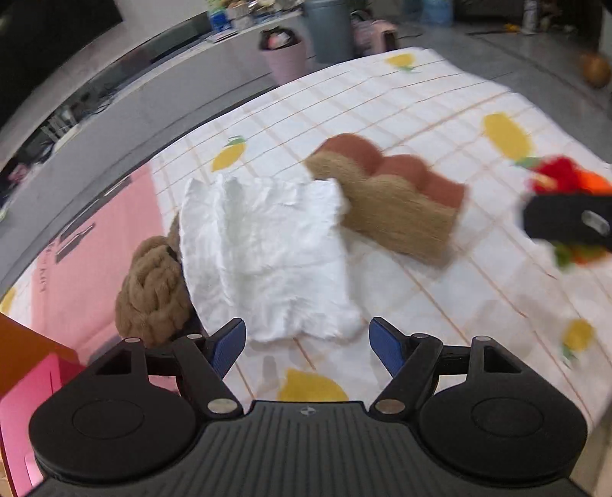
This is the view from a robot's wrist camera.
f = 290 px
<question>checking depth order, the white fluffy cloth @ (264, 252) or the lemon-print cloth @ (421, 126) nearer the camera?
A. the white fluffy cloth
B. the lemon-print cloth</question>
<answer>A</answer>
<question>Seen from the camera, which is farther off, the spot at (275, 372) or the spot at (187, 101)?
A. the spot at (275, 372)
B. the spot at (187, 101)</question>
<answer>B</answer>
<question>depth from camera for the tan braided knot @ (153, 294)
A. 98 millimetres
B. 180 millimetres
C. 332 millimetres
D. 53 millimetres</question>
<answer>B</answer>
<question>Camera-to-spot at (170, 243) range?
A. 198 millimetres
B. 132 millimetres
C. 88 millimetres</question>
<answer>A</answer>
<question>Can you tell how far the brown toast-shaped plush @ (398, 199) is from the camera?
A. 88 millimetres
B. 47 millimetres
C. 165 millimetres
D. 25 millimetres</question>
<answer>C</answer>
